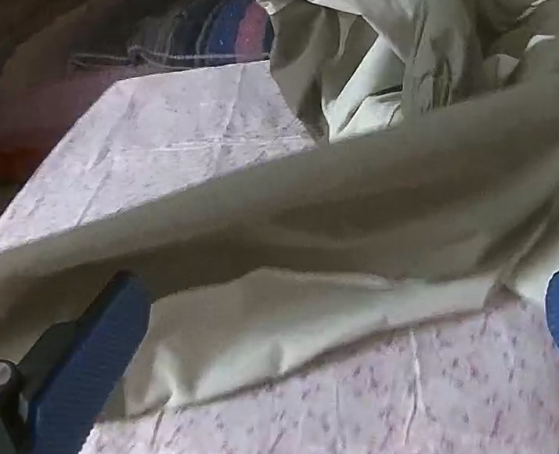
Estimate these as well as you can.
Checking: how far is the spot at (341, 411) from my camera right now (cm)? Looks like 24.1 cm.
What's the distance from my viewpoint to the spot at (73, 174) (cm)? The camera is 46.8 cm from the spot at (73, 174).
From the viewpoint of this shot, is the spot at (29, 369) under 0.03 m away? no
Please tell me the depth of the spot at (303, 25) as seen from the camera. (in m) I'd say 0.369 m.
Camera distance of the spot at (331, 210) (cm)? Depth: 19.9 cm.
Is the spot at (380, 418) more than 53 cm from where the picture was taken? no
